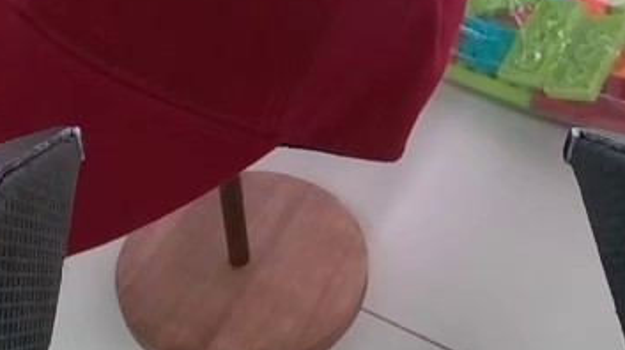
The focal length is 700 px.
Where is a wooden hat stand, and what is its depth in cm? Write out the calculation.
Location: (241, 287)
Endpoints: (141, 342), (356, 223)
Size in pixels = sqrt((356 - 141)^2 + (342 - 223)^2) = 246 px
True size ≈ 14.2 cm
Depth = focal length * true size / size in pixels = 700 * 14.2 / 246 = 40.4 cm
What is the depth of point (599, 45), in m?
0.452
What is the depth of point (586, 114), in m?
0.454
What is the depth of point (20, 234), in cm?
7.8
